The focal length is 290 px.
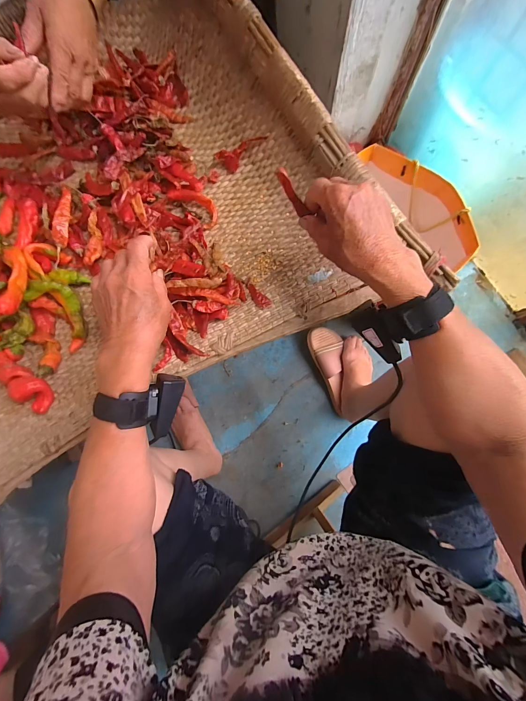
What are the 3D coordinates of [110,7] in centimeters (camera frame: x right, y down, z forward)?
(-23.6, -53.0, 44.4)

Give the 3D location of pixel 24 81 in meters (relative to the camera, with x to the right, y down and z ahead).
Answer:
(-0.264, -0.297, 0.316)

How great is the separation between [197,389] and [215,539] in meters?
0.451

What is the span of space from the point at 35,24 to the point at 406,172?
1.872 feet

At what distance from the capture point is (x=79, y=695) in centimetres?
16.5

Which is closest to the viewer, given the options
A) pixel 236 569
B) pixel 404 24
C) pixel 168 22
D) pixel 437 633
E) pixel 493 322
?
pixel 437 633

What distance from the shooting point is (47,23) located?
33.0 centimetres

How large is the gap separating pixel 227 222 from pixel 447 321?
1.064 ft

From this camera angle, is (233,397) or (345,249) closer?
(345,249)

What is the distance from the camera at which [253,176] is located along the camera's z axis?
1.419ft

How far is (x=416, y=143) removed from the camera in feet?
2.498

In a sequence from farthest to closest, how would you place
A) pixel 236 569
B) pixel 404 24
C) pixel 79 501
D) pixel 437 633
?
pixel 404 24 → pixel 236 569 → pixel 79 501 → pixel 437 633

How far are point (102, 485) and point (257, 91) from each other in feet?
1.733

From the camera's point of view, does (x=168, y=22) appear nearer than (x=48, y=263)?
No

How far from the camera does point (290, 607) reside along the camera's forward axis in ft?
0.864

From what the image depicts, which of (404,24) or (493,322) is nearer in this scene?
(404,24)

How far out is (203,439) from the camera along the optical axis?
2.261ft

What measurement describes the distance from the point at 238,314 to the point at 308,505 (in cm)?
57.2

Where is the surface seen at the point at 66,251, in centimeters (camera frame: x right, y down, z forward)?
(-29.3, -14.8, 42.4)

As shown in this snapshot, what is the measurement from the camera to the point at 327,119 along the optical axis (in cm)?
35.9

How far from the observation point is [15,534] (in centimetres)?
67.8

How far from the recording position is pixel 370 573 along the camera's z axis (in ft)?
0.908

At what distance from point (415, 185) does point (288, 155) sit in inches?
11.86
